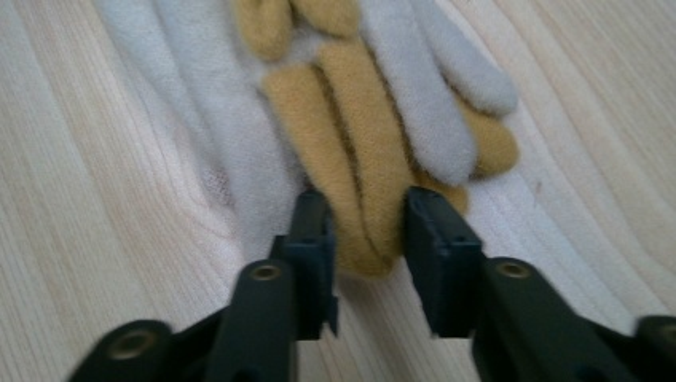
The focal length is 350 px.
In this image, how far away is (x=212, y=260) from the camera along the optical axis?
11.9cm

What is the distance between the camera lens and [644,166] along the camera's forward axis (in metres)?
0.124

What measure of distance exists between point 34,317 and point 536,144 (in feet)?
0.607

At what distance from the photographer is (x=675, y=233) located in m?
0.120

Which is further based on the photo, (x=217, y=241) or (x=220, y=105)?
(x=217, y=241)

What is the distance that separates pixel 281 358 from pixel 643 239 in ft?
0.442

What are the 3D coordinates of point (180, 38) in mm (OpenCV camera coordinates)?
(-50, -48, 110)

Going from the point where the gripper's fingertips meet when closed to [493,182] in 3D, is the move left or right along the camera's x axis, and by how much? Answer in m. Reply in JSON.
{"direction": "right", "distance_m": 0.046}

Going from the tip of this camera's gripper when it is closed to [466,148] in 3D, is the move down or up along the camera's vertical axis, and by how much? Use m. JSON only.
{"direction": "up", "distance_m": 0.018}

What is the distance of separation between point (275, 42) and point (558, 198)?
10.8 cm

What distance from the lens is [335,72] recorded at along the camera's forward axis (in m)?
0.090

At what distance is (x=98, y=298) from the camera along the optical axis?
0.118 metres

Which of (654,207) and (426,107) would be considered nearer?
(426,107)

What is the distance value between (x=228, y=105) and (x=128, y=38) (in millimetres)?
57

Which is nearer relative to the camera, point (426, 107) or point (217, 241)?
point (426, 107)

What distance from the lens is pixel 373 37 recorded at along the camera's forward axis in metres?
0.094

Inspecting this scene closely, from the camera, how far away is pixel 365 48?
94 millimetres

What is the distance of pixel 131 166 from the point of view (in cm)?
12.5

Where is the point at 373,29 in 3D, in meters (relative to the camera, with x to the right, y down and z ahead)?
(0.010, -0.044, 0.094)

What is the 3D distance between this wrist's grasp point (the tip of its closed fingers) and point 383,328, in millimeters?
40

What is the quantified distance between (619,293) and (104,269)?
17.7cm

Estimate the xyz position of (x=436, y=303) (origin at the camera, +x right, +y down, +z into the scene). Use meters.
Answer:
(0.020, 0.023, 0.071)

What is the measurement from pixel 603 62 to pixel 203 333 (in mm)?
160

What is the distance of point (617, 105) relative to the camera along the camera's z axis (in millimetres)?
127

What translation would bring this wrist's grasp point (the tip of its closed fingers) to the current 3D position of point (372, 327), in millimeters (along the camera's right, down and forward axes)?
(3, 39, 3)
